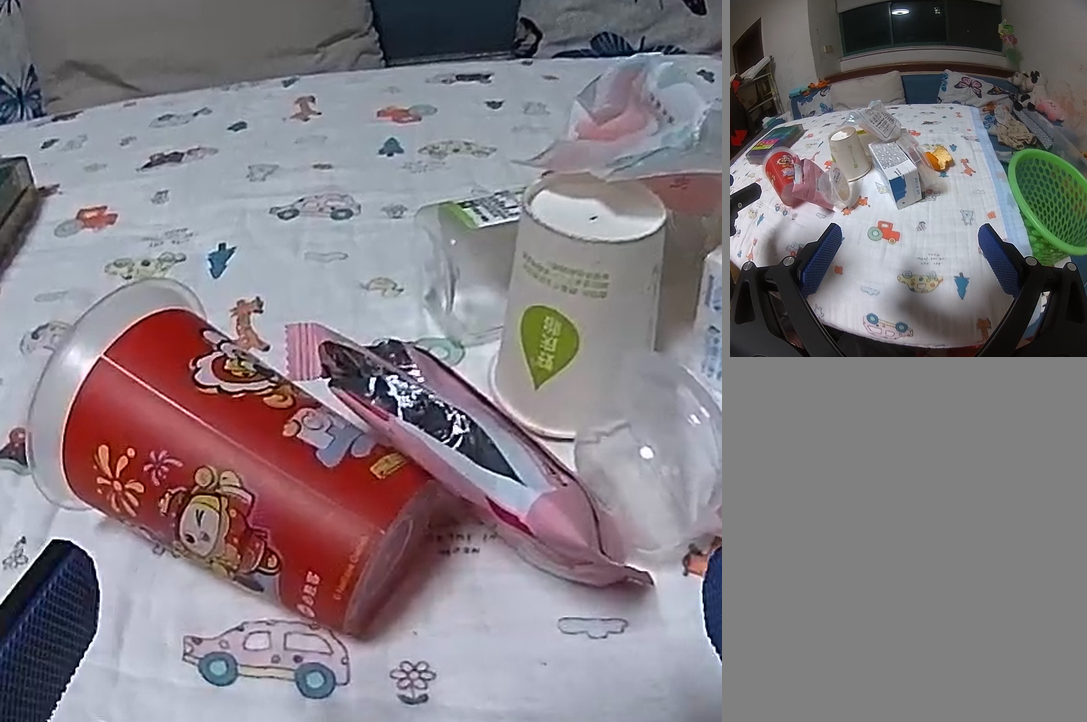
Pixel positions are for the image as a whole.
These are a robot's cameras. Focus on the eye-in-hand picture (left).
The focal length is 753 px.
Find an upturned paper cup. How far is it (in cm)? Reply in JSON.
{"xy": [579, 297], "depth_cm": 25.3}
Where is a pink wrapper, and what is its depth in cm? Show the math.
Position in the image: (455, 455)
Opposite edges: (443, 485), (501, 410)
Span in pixels = √((501 − 443)² + (485 − 410)²) = 95 px
True span ≈ 2.7 cm
Distance = focal length × true span / span in pixels = 753 × 2.7 / 95 = 21.4 cm
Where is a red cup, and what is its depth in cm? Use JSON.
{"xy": [223, 482], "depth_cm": 20.5}
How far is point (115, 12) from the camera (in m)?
1.105
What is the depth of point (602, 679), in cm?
20.8
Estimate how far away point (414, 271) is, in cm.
38.6
